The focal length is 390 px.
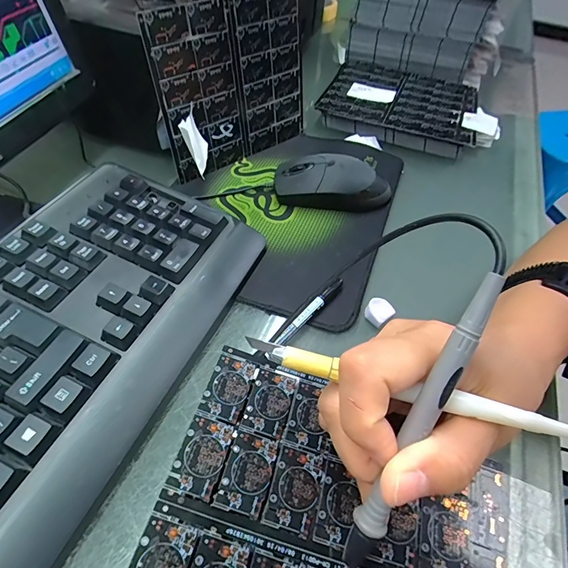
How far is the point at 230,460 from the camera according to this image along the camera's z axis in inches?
7.54

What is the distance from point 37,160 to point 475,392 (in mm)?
527

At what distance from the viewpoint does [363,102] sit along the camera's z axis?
48.1 cm

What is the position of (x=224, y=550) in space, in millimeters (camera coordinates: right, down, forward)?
(-26, 115, 168)

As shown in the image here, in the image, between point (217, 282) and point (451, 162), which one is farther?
point (451, 162)

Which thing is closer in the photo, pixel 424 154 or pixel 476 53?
pixel 424 154

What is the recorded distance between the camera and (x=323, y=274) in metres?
0.327

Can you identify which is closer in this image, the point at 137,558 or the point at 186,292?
the point at 137,558

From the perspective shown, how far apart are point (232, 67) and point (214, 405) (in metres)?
0.311

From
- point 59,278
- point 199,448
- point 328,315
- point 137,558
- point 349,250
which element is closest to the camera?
point 137,558

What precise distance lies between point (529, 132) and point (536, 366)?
460mm

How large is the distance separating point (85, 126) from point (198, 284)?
0.268 meters

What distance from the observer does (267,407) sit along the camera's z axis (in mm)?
212

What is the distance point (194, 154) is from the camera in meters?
0.343

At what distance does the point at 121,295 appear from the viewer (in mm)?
262

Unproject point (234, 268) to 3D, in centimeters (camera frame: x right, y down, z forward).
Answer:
(-4.0, -1.2, 30.9)

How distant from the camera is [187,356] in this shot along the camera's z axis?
0.265m

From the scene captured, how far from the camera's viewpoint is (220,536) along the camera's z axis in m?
0.171

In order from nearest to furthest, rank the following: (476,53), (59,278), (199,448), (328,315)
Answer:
(199,448), (59,278), (328,315), (476,53)

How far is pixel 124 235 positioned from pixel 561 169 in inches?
53.29

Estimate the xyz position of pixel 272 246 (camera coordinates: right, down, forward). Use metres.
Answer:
(-0.010, -0.033, 0.342)

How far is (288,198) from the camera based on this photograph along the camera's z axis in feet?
1.224

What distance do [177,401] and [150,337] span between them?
4.5 cm
